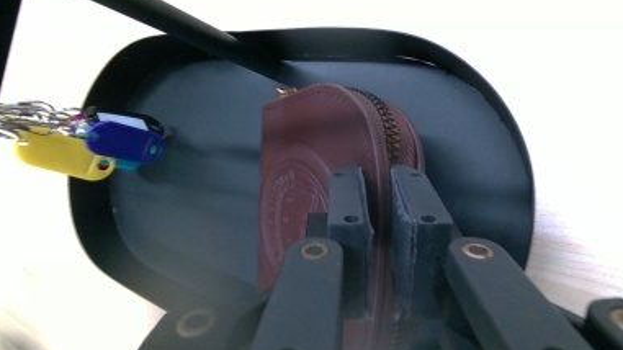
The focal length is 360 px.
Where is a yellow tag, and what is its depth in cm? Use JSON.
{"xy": [56, 152], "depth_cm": 18.6}
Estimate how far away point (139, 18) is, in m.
0.141
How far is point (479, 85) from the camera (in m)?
0.142
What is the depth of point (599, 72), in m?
0.133
